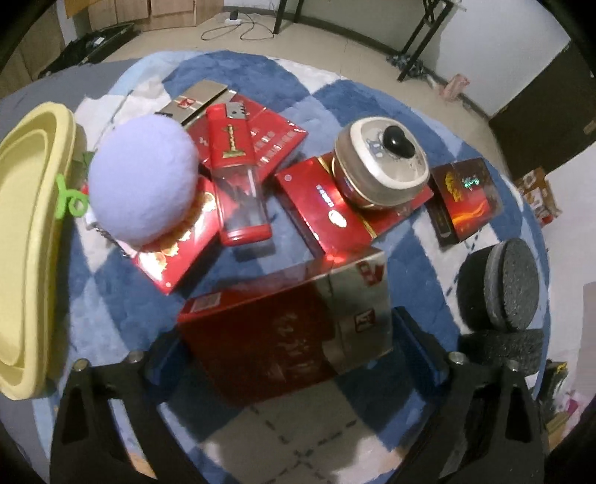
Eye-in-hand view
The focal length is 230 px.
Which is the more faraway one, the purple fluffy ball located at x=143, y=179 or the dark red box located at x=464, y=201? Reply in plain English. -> It would be the dark red box.
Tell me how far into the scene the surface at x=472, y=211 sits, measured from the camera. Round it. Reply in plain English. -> 12 cm.
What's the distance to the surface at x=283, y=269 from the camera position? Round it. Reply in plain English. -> Maybe 11 cm.
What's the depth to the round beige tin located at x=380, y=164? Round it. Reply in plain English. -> Maybe 8 cm.
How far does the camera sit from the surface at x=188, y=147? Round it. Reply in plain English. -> About 8 cm from the camera.
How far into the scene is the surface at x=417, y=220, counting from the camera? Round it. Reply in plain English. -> 14 cm.
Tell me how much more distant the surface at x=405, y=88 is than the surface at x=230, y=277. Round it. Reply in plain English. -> Just about 94 cm.
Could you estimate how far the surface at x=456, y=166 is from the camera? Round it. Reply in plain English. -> Close to 13 cm.
